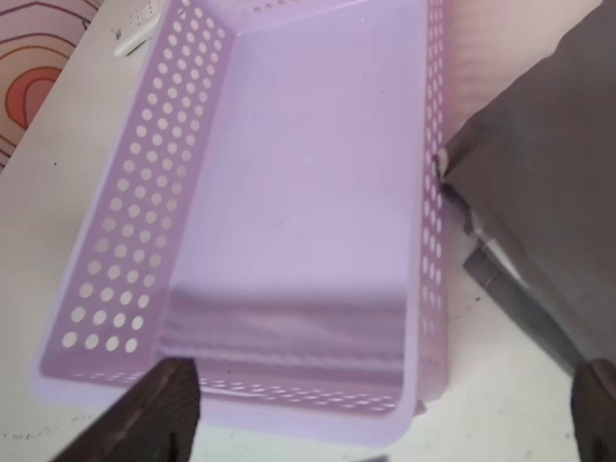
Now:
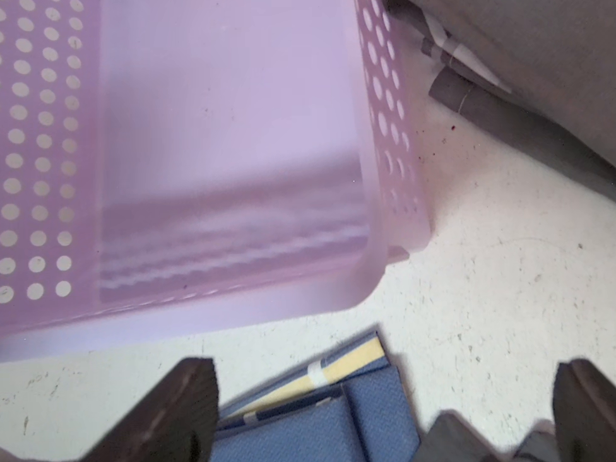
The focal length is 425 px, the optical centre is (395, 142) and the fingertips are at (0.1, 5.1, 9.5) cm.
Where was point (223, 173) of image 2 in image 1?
[281, 282]
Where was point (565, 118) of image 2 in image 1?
[567, 325]
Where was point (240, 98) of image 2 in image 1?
[308, 223]
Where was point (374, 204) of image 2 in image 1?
[411, 364]
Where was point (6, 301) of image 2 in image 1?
[91, 347]
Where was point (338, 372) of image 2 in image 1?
out of view
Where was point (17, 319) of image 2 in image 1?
[94, 365]
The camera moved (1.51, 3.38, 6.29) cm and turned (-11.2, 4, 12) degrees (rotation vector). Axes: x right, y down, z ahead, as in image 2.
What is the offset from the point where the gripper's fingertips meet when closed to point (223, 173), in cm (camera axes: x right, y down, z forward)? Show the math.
In image 1: (281, 282)
Lens distortion: small
Without the rotation = (281, 282) rotated by (11.2, -4, -12) degrees = (278, 219)
Shift in x = 278 − 223 = 55 px
Pixels from centre = 278 − 395 = -117 px
Depth = (focal length × move right − pixels from centre × move ahead) / shift = (425 × 1.51 − (-117) × 6.29) / 55 = (641.75 − (-735.93)) / 55 = 1377.68 / 55 = 25.0 cm
Right of the camera = (x − centre x) × depth / focal length = (223 − 395) × 25.0 / 425 = -10.1 cm
Down from the camera = (y − centre y) × depth / focal length = (173 − 142) × 25.0 / 425 = 1.8 cm
Offset = (right, down, depth) − fingertips = (-10.1, 1.8, 25.0) − (0.1, 5.1, 9.5) = (-10.2, -3.3, 15.5) cm
Between the fingers? no
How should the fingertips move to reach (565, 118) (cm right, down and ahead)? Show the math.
In image 1: (567, 325)
Lens distortion: small, but non-square pixels can throw off triangulation
Depth by eye ≈ 17.9 cm
Right of the camera = (x − centre x) × depth / focal length = (565 − 395) × 17.9 / 425 = 7.2 cm
Down from the camera = (y − centre y) × depth / focal length = (118 − 142) × 17.9 / 425 = -1.0 cm
Offset = (right, down, depth) − fingertips = (7.2, -1.0, 17.9) − (0.1, 5.1, 9.5) = (7.1, -6.1, 8.4) cm
Between the fingers? no
